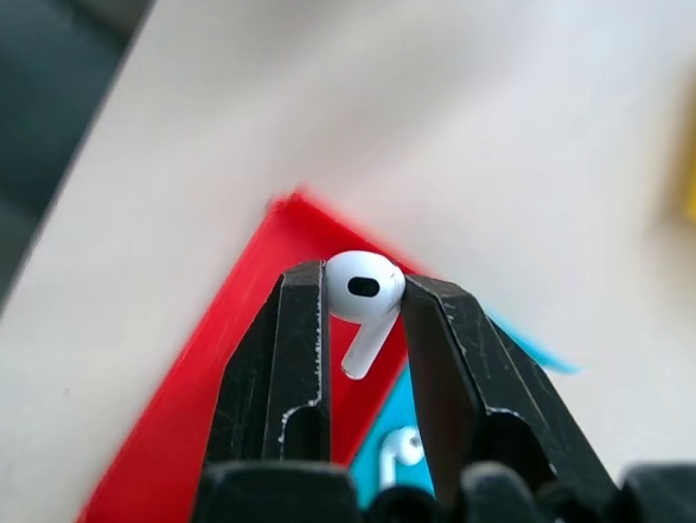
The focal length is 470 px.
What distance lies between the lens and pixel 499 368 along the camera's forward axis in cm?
6.7

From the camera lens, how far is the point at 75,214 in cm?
18.0

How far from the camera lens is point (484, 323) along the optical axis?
7.5 centimetres

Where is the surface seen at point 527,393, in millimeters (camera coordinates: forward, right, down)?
(64, 24, 18)

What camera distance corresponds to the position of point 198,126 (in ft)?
0.641

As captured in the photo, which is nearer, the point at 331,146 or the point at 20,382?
the point at 20,382

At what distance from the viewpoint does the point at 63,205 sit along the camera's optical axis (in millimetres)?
180

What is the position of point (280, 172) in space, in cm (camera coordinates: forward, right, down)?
(20.5, -3.0, -3.9)

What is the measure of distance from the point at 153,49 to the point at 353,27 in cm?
9.1

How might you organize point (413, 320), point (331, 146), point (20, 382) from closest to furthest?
point (413, 320), point (20, 382), point (331, 146)

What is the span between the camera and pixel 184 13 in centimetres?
19.4

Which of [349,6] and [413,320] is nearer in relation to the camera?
[413,320]

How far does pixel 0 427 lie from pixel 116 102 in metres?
0.132

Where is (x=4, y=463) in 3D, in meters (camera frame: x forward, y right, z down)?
(0.169, -0.127, 0.075)

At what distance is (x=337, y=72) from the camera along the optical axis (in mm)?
214

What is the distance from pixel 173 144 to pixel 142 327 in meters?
0.077

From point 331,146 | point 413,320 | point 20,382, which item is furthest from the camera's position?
point 331,146

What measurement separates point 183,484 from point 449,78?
219 mm

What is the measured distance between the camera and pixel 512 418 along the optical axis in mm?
62

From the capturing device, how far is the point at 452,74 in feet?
0.763

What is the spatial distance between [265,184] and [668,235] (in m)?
0.227

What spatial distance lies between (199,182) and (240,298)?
0.170ft
